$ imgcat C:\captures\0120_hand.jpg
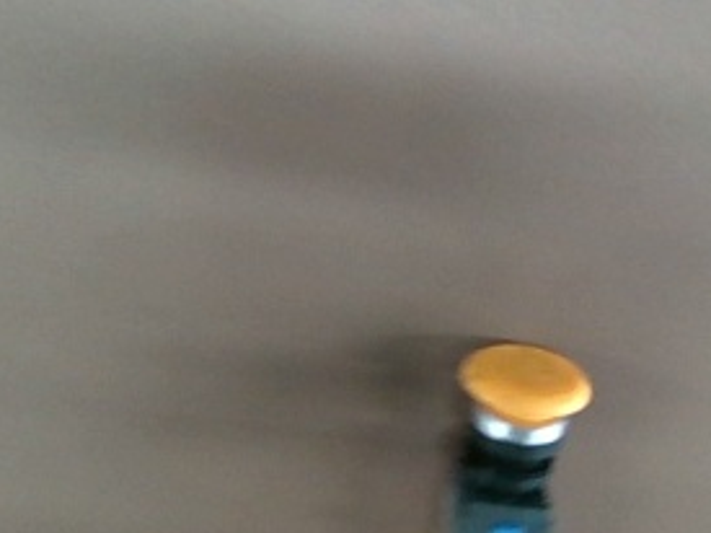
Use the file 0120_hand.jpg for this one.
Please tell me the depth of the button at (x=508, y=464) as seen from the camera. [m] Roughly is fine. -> ~0.31 meters
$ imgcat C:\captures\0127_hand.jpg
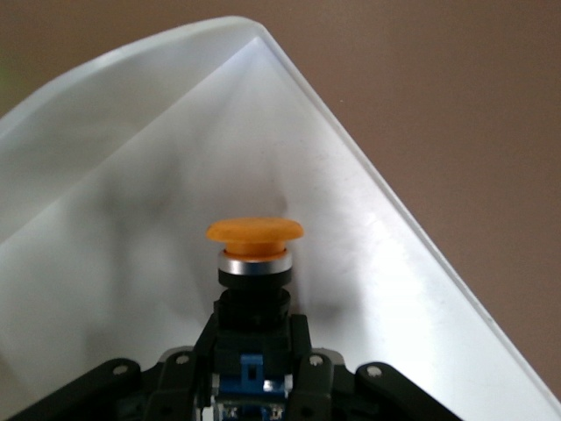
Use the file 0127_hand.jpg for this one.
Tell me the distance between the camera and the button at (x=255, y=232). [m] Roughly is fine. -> ~0.13 meters
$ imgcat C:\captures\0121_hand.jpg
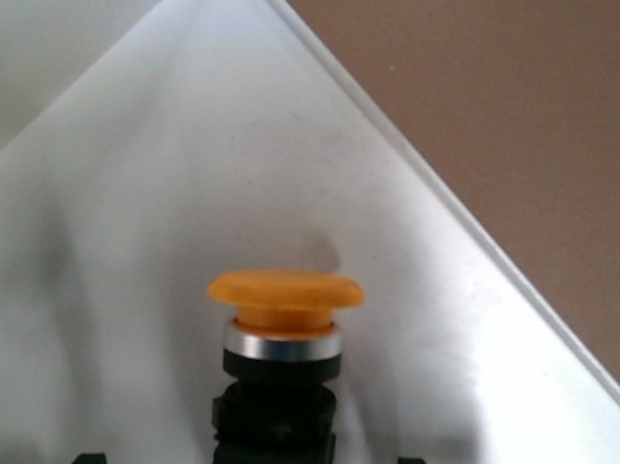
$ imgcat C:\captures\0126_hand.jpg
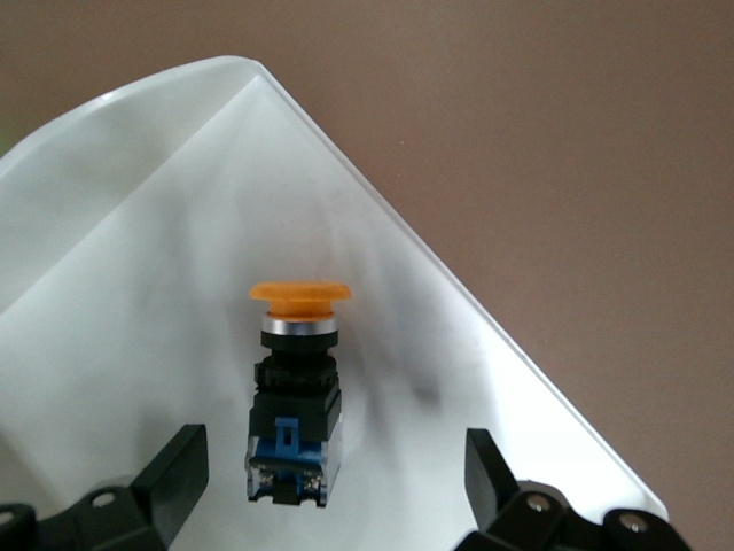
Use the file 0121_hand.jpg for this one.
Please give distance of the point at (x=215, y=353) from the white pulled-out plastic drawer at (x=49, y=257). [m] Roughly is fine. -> ~0.06 meters
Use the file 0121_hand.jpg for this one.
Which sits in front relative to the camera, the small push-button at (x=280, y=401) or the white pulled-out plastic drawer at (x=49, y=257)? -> the small push-button
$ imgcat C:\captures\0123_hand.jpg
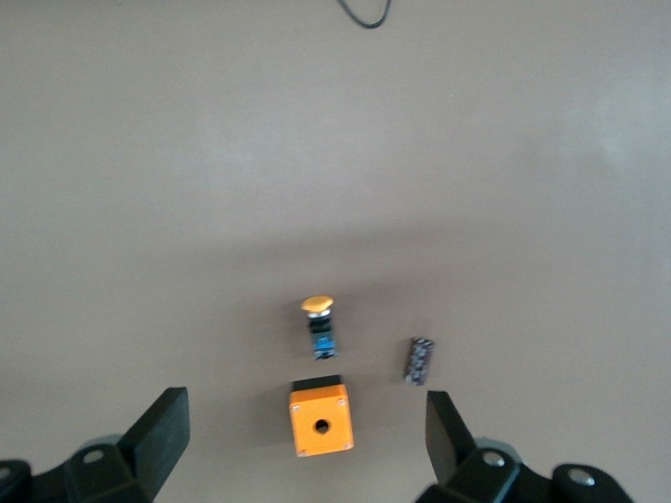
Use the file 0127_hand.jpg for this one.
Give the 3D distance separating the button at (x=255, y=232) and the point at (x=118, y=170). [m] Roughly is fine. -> ~0.09 meters
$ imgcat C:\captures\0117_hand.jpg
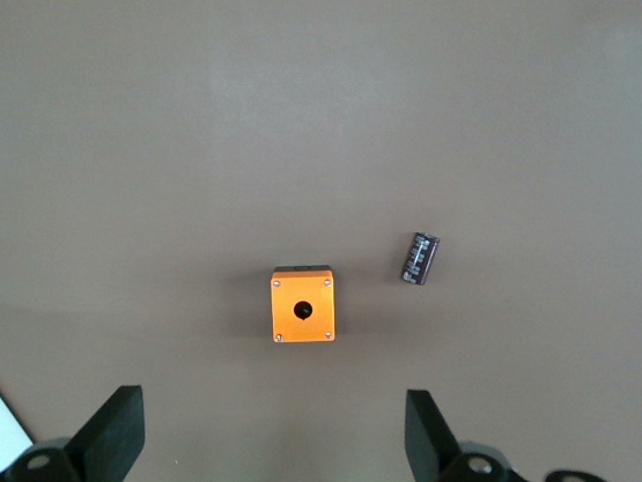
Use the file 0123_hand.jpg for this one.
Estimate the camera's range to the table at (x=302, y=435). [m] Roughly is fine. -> ~0.53 meters
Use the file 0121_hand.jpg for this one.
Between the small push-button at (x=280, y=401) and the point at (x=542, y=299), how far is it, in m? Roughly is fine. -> ~0.27 meters
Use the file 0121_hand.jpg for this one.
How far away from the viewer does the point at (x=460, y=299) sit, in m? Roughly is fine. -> ~0.16 meters
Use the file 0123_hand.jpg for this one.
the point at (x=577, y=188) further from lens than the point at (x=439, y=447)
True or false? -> true
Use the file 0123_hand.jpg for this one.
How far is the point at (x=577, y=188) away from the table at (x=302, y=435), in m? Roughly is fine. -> ~0.51 meters
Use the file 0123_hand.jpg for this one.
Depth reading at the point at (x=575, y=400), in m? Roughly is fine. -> ~0.62 meters
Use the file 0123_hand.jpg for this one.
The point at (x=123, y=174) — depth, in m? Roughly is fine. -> ~0.52 meters
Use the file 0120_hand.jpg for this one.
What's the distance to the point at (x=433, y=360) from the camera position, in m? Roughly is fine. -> ~0.33 meters
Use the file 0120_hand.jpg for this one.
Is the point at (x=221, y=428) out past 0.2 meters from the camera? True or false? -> true
